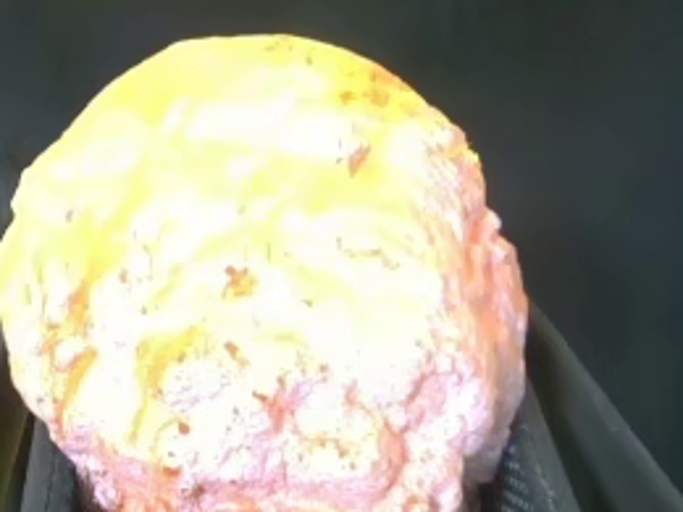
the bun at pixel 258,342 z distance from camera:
7cm
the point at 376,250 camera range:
8cm
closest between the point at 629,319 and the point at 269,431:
the point at 269,431
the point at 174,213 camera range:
8cm
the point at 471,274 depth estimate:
9cm
